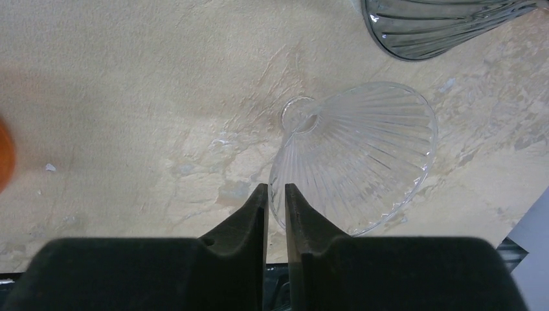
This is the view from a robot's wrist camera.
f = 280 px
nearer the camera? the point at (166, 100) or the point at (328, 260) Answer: point at (328, 260)
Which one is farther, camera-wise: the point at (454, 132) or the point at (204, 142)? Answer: point at (454, 132)
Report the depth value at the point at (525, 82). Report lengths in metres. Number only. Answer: 0.256
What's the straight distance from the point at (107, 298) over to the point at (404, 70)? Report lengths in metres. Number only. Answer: 0.232
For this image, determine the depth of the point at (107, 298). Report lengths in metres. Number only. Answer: 0.030
